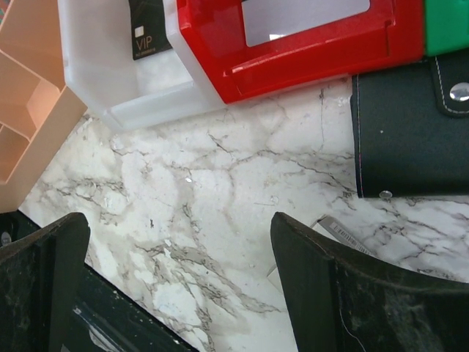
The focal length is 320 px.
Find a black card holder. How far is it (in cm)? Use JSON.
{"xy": [426, 102], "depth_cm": 17.3}
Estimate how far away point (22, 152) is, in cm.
41.9
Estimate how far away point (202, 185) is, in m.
0.285
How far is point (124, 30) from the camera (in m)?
0.310
